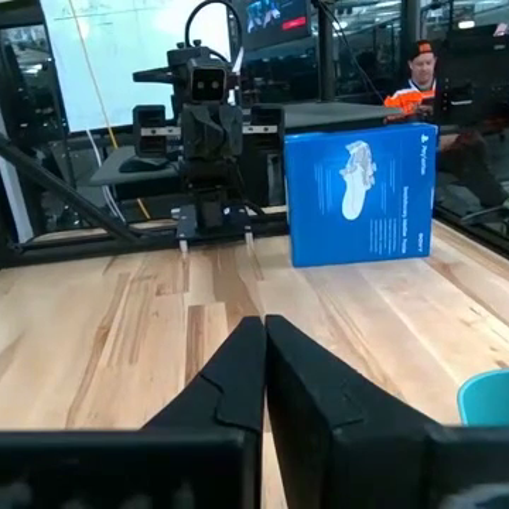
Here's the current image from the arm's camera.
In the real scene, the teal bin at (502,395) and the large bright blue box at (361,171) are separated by 37.0cm, point to point.
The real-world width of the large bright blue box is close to 18.3cm.
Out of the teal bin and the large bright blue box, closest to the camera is the teal bin.
